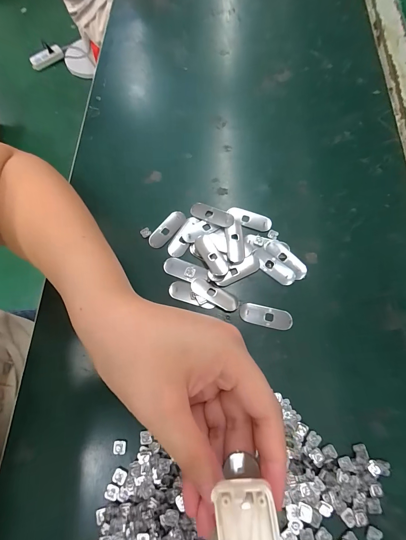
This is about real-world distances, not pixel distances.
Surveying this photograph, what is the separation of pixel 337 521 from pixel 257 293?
0.188m

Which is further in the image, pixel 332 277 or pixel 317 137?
pixel 317 137

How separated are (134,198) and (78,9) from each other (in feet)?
2.577

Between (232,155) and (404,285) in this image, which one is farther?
(232,155)

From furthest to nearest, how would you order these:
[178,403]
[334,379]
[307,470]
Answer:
[334,379]
[307,470]
[178,403]

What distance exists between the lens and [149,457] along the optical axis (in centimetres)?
22.0

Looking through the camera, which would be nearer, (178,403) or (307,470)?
(178,403)

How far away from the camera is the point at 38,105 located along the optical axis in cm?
124.8

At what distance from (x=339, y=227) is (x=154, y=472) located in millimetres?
292

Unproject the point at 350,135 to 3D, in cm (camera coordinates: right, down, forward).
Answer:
(18.1, -16.5, 32.7)

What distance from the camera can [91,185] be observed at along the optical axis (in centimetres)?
31.6

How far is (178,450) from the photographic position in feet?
0.409

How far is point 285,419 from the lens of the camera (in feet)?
0.748

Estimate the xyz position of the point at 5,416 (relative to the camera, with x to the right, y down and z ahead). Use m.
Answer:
(-0.195, 0.145, 0.262)

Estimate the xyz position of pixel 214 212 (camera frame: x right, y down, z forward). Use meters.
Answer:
(0.013, -0.064, 0.297)

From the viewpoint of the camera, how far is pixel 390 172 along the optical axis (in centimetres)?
30.9

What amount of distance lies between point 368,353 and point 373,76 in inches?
14.40

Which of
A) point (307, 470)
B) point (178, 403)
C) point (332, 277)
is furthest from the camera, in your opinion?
point (332, 277)

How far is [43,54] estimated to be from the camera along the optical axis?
127.8cm

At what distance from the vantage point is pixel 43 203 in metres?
0.221

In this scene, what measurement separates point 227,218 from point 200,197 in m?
0.042

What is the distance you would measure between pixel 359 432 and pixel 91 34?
1043 millimetres

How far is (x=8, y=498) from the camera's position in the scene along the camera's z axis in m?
0.233
